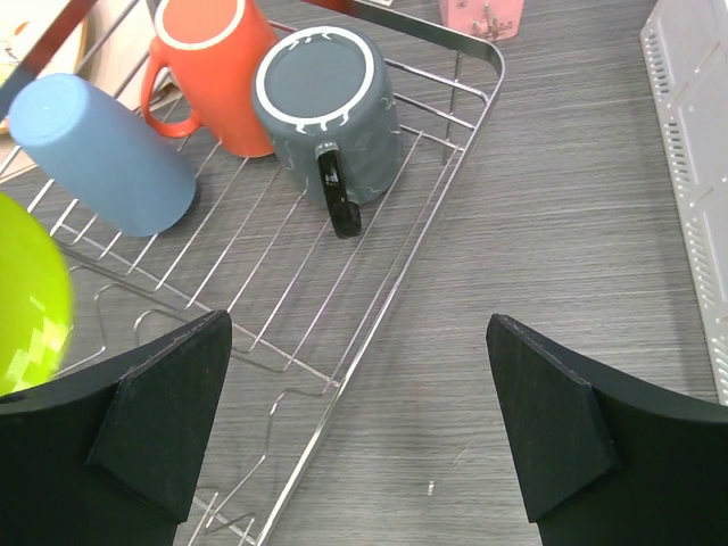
Relative to the gripper, is the lime green plate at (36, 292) on the left? (Y/N)
Y

Relative to the gripper, is the dark grey mug at (322, 97) on the left? (Y/N)
Y

Relative to the gripper, is the orange mug at (211, 44) on the left? (Y/N)
Y

Relative to the gripper, is the light blue mug at (99, 150) on the left? (Y/N)
Y

I need the approach-axis distance from the fingertips to the dark grey mug at (322, 97). Use cm.
15.7

Approach-axis distance from fingertips to the orange mug at (211, 44), please. Use cm.
18.7

